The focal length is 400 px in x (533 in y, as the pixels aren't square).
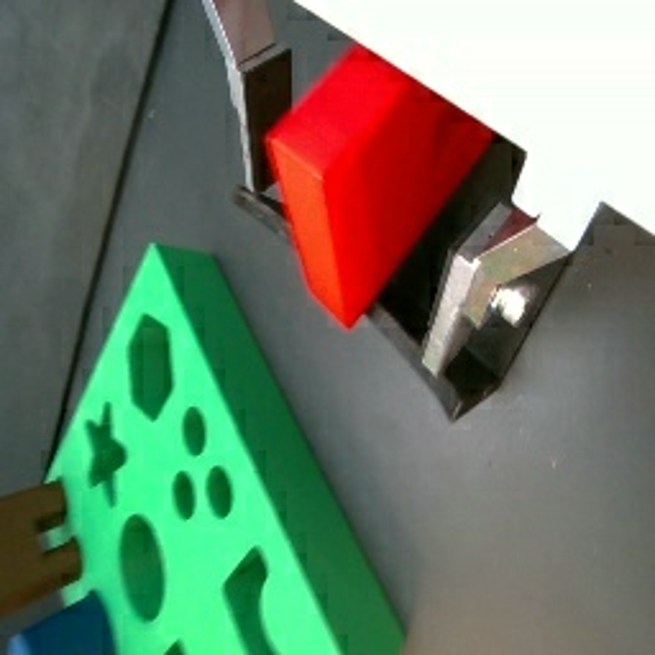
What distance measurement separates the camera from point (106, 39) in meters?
0.320

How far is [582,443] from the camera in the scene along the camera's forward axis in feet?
0.561

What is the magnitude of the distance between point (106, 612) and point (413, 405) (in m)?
0.249

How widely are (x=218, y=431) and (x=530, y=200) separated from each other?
0.597 ft

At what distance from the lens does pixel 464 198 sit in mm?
192

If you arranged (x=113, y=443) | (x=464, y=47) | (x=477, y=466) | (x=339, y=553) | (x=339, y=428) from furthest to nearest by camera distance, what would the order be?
(x=113, y=443) → (x=339, y=428) → (x=339, y=553) → (x=477, y=466) → (x=464, y=47)

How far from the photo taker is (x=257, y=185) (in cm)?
16.5

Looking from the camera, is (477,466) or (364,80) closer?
(364,80)

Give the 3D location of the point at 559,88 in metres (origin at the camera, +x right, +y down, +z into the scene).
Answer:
(0.038, -0.029, 0.063)

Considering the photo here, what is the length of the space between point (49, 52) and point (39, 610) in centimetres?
41.0

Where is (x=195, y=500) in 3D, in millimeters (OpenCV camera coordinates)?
(-80, 82, 257)

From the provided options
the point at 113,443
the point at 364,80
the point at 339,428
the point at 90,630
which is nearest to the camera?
the point at 364,80

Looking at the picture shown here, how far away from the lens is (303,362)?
25.3cm

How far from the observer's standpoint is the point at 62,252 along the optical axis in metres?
0.369

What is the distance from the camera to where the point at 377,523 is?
225 mm

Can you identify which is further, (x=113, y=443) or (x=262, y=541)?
(x=113, y=443)

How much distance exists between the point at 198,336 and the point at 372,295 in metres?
0.124

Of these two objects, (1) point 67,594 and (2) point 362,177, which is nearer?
(2) point 362,177

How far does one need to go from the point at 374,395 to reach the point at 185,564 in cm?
13.7

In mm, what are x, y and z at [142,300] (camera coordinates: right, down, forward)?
(-118, -15, 264)

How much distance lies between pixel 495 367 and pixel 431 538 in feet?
0.250

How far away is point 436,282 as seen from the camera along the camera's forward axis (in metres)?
0.198

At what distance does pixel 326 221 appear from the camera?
11.8 cm
